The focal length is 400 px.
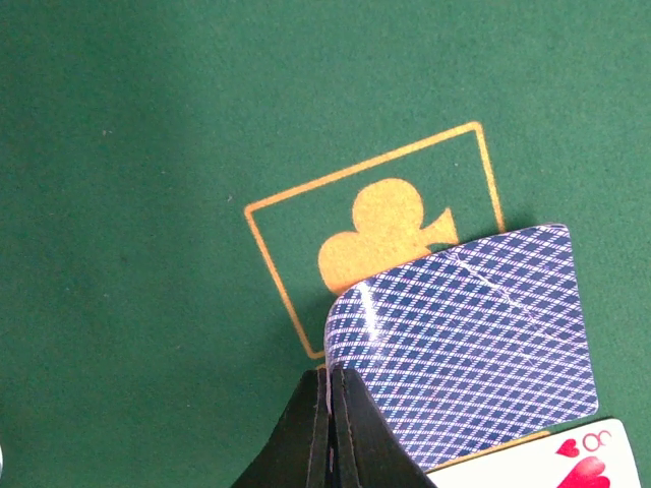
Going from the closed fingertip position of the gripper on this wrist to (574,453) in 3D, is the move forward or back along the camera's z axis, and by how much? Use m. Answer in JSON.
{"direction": "forward", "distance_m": 0.019}

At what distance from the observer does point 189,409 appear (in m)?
0.11

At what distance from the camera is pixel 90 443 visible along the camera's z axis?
0.362ft

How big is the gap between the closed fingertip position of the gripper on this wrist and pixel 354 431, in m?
0.03

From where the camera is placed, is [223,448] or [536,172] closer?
[536,172]

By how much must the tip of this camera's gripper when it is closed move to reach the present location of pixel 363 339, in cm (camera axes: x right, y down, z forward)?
(0.8, -1.2, 0.3)

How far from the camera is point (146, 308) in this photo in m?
0.10

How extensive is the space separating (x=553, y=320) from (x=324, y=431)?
6.7 cm

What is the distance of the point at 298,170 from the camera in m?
0.09

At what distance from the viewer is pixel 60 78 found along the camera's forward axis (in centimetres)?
8.0

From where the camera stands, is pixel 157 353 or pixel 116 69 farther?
pixel 157 353

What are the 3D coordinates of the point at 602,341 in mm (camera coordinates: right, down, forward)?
(73, 25, 105)

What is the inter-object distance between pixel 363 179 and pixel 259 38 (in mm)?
36

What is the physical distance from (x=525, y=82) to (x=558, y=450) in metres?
0.10

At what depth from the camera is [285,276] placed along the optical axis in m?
0.10

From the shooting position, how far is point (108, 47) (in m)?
0.08

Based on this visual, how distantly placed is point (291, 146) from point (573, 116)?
0.204 feet

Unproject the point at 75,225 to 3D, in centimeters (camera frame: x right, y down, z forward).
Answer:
(-5.8, -0.5, 9.0)

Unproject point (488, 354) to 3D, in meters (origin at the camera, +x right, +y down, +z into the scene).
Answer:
(0.040, 0.027, 0.100)

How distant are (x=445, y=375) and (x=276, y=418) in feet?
0.15

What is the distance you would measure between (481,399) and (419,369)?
0.065 ft

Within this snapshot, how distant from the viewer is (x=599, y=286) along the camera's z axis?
3.94 inches

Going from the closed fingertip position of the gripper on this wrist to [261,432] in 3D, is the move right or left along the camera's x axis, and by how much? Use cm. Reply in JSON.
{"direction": "left", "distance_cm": 2.0}

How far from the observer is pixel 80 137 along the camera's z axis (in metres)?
0.08
